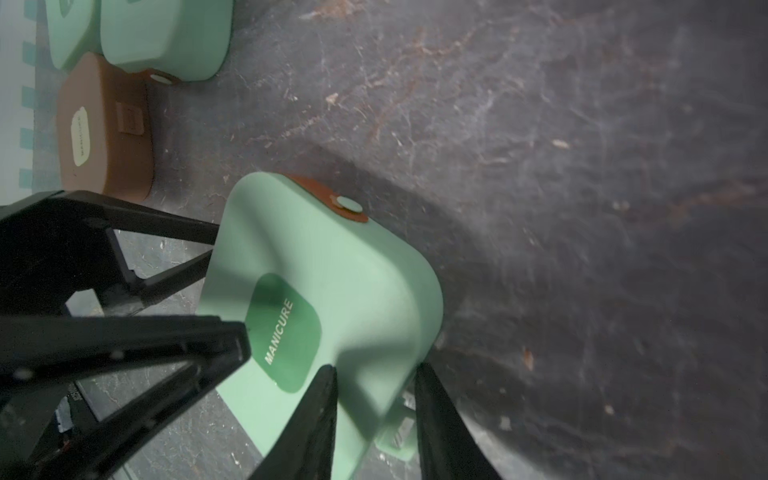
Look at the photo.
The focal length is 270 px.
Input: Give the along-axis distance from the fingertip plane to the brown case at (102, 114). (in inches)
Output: about 5.7 inches
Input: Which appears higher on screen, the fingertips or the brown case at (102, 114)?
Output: the brown case at (102, 114)
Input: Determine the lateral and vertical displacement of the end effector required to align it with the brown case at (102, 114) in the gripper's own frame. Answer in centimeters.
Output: 20.0 centimeters to the left, 7.3 centimeters up
